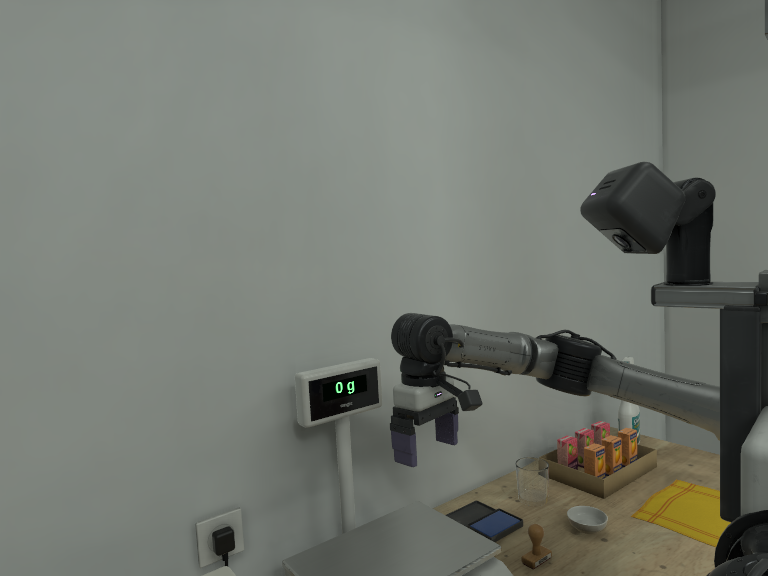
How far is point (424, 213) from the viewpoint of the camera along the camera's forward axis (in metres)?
1.236

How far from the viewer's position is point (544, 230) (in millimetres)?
1516

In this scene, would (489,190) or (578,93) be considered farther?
(578,93)

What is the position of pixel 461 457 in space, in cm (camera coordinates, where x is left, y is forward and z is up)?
(-19.9, 133.8, -43.6)

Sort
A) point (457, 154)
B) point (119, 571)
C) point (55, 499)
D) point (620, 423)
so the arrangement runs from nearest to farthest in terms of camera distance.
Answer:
point (55, 499)
point (119, 571)
point (457, 154)
point (620, 423)

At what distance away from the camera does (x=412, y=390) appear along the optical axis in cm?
77.1

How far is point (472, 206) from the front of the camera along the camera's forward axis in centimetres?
133.3

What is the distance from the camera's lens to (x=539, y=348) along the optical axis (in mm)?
899

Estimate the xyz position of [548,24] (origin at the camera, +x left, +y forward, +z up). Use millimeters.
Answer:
(-474, 1497, 759)

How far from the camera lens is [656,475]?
138.6 centimetres

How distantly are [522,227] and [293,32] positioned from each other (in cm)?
78.8

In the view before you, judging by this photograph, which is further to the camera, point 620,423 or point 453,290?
point 620,423

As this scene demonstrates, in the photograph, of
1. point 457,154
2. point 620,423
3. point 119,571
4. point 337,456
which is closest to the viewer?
point 119,571

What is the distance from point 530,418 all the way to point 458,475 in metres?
0.307

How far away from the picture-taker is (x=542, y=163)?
1.501 m

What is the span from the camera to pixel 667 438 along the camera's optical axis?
200.8cm

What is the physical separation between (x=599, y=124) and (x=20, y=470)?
1.721 meters

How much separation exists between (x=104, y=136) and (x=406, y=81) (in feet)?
2.158

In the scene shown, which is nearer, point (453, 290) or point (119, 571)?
point (119, 571)

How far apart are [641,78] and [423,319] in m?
1.553

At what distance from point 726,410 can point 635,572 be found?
1.990 ft

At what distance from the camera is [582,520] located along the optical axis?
3.842ft

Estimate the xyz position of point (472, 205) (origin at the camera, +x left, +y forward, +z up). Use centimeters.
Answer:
(-22.7, 133.3, 21.2)
